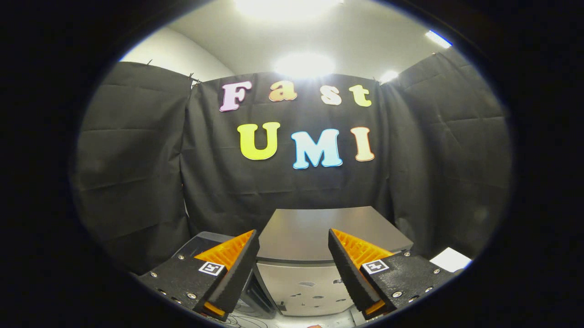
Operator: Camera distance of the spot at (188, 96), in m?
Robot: Depth: 0.577 m.
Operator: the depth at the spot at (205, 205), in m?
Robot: Looks like 0.597 m.
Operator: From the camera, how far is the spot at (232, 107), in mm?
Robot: About 655 mm.
